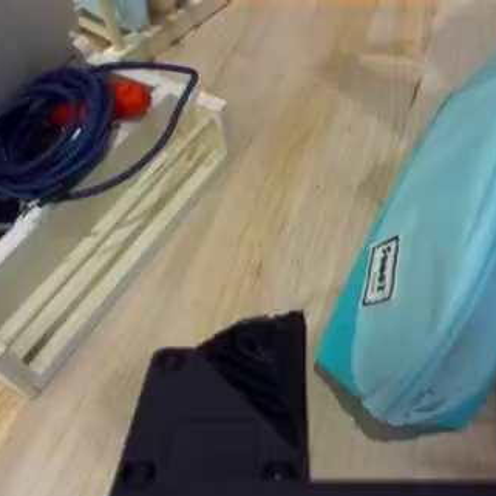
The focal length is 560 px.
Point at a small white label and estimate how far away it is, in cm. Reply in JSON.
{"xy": [383, 255], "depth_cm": 23.5}
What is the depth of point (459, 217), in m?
0.217
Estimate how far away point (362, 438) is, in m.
0.255
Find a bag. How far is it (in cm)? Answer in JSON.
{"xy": [425, 322], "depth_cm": 20.4}
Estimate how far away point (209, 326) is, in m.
0.286
